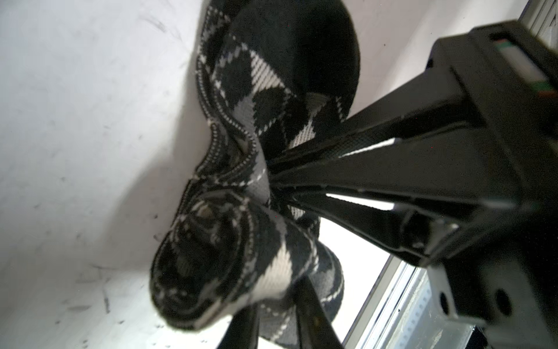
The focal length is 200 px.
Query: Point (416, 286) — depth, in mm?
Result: About 252 mm.
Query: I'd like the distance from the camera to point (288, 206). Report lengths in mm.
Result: About 101 mm.
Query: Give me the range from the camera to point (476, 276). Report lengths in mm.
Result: About 70 mm.
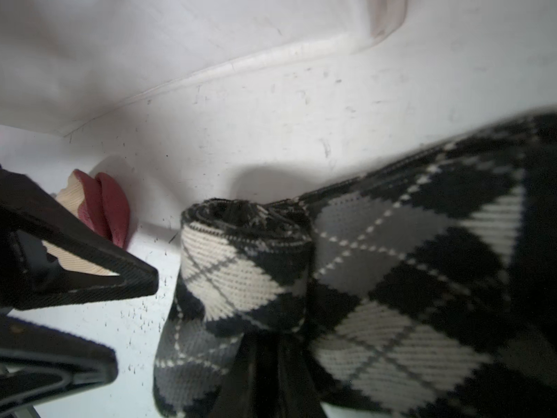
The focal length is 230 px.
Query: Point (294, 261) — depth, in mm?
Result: About 73 mm.
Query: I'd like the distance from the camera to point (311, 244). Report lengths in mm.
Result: About 82 mm.
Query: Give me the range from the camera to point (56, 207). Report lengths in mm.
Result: About 103 mm.
